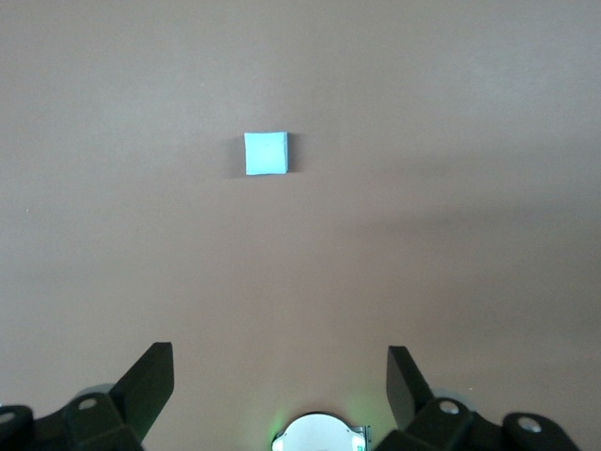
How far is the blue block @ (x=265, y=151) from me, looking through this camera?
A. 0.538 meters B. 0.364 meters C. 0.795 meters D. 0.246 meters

A. 0.538 meters

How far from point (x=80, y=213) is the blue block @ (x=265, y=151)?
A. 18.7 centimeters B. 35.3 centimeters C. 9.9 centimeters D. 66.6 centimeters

B. 35.3 centimeters

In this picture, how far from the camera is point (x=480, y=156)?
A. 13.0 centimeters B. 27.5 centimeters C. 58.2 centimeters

C. 58.2 centimeters

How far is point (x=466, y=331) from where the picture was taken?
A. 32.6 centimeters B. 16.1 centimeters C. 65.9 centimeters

C. 65.9 centimeters

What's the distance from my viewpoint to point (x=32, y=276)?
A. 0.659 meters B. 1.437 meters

A. 0.659 meters

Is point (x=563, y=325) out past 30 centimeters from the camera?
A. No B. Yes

B. Yes

